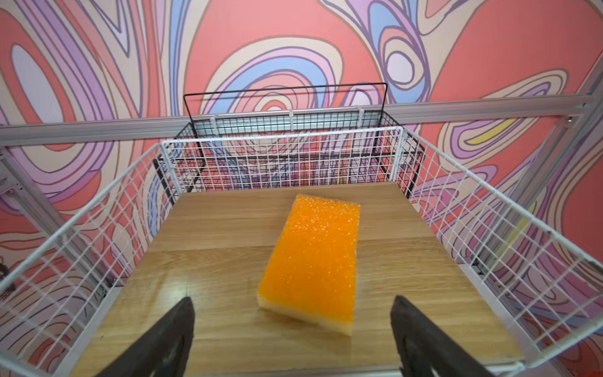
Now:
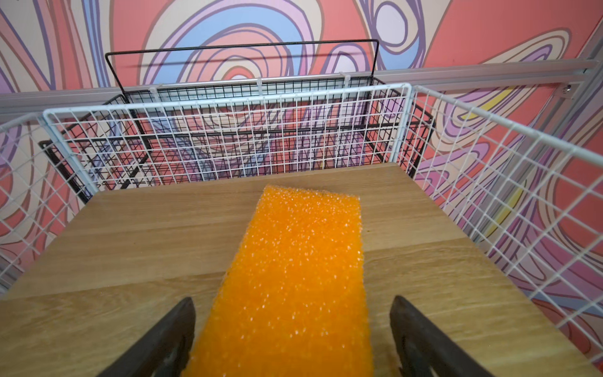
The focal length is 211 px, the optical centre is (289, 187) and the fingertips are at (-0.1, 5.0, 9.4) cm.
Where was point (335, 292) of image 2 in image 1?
[338, 256]
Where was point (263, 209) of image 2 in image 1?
[296, 208]
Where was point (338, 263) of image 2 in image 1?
[341, 241]
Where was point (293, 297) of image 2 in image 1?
[315, 256]
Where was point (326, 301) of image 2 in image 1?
[333, 259]
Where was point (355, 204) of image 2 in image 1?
[357, 209]
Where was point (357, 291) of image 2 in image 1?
[351, 256]
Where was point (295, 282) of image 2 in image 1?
[315, 250]
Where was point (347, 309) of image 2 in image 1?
[344, 266]
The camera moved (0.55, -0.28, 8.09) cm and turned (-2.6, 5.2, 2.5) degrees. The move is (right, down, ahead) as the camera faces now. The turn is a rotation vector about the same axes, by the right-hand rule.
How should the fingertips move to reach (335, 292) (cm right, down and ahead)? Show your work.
Match in image 1: (338, 256)
Lens distortion: small
With the camera's turn undone = (338, 256) rotated by (2.6, -5.2, -2.5) degrees = (320, 243)
Disparity in y = 243 - 292 = -49 px
Pixels from centre = 243 - 187 = 56 px
Depth = (focal length * move down - pixels from centre * move ahead) / disparity = (211 * (-0.28) - 56 * 8.09) / (-49) = (-59.08 - 453.04) / (-49) = -512.12 / (-49) = 10.5 cm
Right of the camera: about 2.3 cm
Down from the camera: about 4.8 cm
Offset = (right, down, depth) - fingertips = (2.3, 4.8, 10.5) - (-0.1, 5.0, 9.4) = (2.4, -0.2, 1.1) cm
Between the fingers? maybe
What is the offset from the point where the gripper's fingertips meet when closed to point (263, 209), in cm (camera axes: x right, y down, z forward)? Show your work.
Match in image 1: (296, 208)
Lens distortion: small
With the camera's turn undone = (296, 208) rotated by (2.6, -5.2, -2.5) degrees = (278, 198)
Disparity in x = 278 - 263 = 15 px
Pixels from centre = 278 - 289 = -11 px
Depth = (focal length * move right - pixels from centre * move ahead) / disparity = (211 * 0.55 - (-11) * 8.09) / 15 = (116.05 - (-88.99)) / 15 = 205.04 / 15 = 13.7 cm
Right of the camera = (x - centre x) * depth / focal length = (263 - 289) * 13.7 / 211 = -1.7 cm
Down from the camera = (y - centre y) * depth / focal length = (209 - 187) * 13.7 / 211 = 1.4 cm
Offset = (right, down, depth) - fingertips = (-1.7, 1.4, 13.7) - (-0.1, 5.0, 9.4) = (-1.6, -3.6, 4.3) cm
Between the fingers? no
